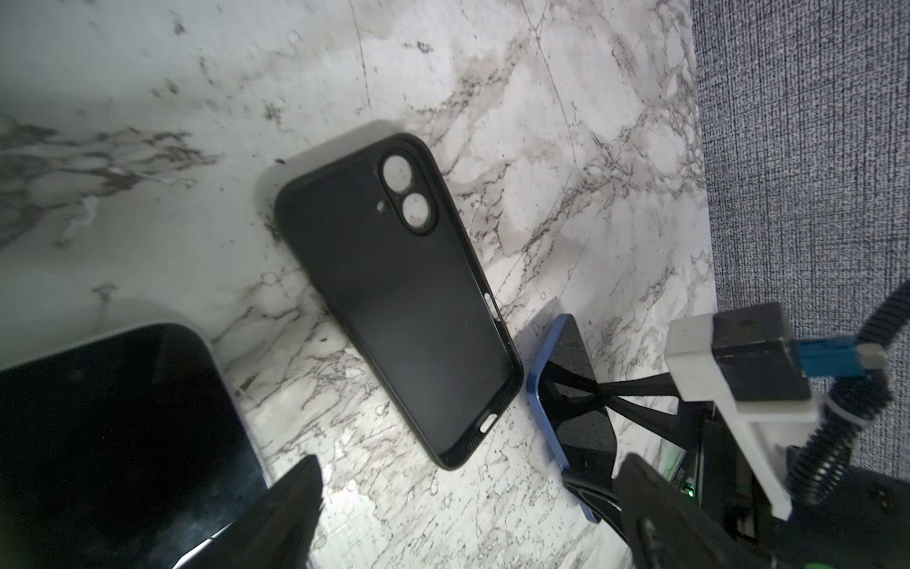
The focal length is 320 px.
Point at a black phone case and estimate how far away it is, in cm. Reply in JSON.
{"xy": [399, 281], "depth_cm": 15.5}
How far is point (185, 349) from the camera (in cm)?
9.8
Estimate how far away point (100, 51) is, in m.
0.094
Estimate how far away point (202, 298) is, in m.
0.109
